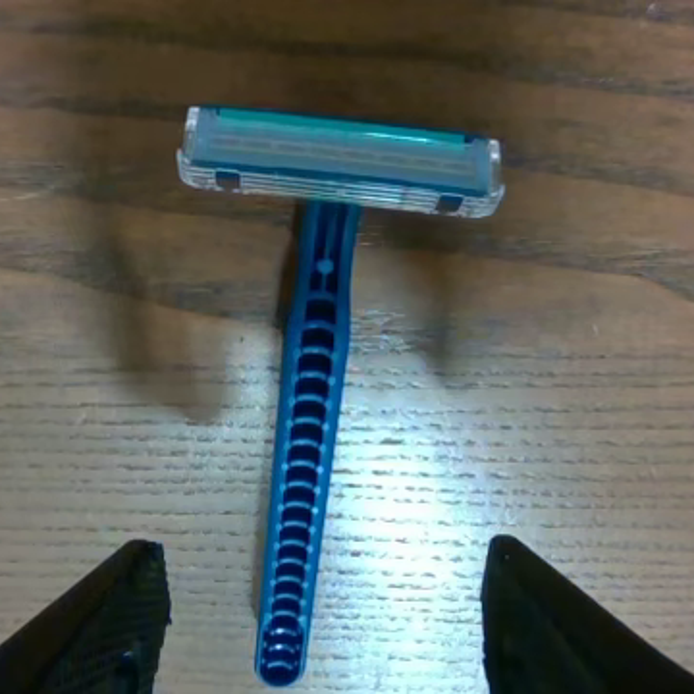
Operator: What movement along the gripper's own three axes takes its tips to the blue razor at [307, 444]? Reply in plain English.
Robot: 0.1 cm right, 0.9 cm up and 2.0 cm forward, gripper frame.
